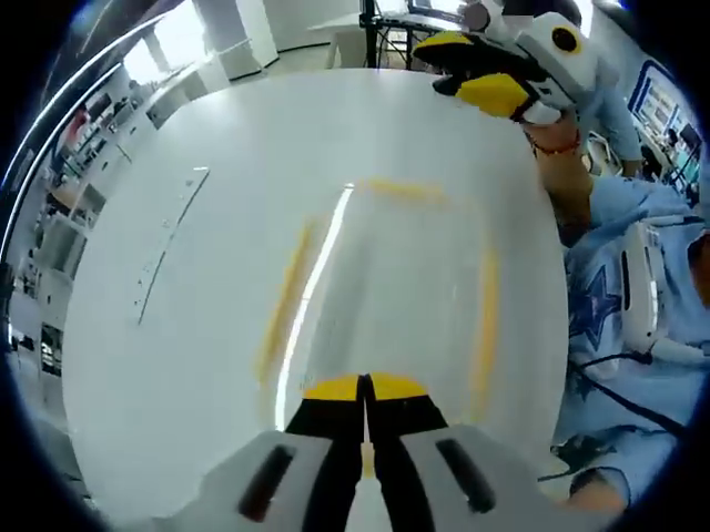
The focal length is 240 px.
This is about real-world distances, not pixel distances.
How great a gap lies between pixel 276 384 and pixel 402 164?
0.997 feet

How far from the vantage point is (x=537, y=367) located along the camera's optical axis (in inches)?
6.94

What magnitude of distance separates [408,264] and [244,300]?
0.595 feet

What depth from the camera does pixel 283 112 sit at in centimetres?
39.4

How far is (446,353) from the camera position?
0.20 m

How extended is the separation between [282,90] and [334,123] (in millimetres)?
281

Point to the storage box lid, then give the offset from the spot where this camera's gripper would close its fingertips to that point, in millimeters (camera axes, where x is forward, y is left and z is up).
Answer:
[377, 299], offset (99, -18, 17)

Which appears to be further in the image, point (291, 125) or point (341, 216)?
point (291, 125)

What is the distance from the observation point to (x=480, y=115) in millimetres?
351

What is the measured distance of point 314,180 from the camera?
11.63 inches

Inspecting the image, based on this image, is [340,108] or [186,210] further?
[340,108]

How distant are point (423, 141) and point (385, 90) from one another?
0.21 m

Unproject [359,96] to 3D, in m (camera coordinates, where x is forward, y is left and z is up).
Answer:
(0.393, 0.003, 0.347)

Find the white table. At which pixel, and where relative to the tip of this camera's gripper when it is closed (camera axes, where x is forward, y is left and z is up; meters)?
[168, 277], offset (0.132, 0.281, 0.032)

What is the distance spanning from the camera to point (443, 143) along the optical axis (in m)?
0.31

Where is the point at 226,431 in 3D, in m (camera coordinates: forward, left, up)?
(0.173, 0.146, -0.180)

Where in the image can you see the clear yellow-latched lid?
(377, 277)

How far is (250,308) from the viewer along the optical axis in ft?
0.75

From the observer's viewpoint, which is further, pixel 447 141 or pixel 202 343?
pixel 447 141

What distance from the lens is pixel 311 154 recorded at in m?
0.32
